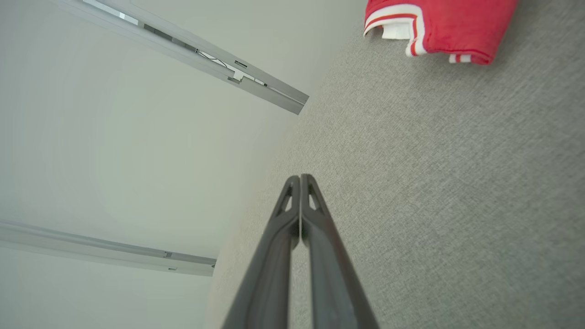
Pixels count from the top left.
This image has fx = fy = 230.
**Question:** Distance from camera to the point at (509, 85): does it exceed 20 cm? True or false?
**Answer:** False.

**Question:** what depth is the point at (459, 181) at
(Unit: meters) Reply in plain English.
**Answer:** Measured from the camera, the point at (459, 181) is 0.141 m away.

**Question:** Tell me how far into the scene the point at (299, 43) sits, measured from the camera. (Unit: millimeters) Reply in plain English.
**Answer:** The point at (299, 43) sits 628 mm from the camera.

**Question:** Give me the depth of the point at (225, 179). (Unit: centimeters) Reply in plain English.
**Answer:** The point at (225, 179) lies at roughly 90.2 cm from the camera.

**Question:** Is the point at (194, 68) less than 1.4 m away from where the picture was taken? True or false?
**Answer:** True.

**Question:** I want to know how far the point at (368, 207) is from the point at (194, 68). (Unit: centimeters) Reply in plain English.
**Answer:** A string stretched from the point at (368, 207) to the point at (194, 68) would measure 64.7 cm.

